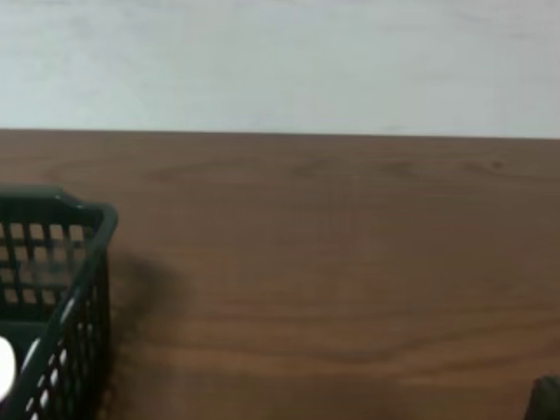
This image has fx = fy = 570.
> Let me know the depth of the spot at 377,39. Answer in cm.
56.6cm
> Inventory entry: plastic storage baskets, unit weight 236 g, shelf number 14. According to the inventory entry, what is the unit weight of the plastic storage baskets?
236 g
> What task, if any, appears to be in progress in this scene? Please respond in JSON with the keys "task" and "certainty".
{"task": "possibly placing items into or removing items from a basket", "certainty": "low"}
> Estimate the distance from the camera to the spot at 157,173. Answer in cm.
53.4cm
> In this image, which is closer: the black basket @ 34,314 or the spot at 510,135?
The black basket @ 34,314
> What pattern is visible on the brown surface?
The brown surface displays a wood-grain pattern.
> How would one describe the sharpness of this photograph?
Somewhat soft and slightly blurry.
> Camera distance of the spot at 7,370? Answer in cm.
29.9cm
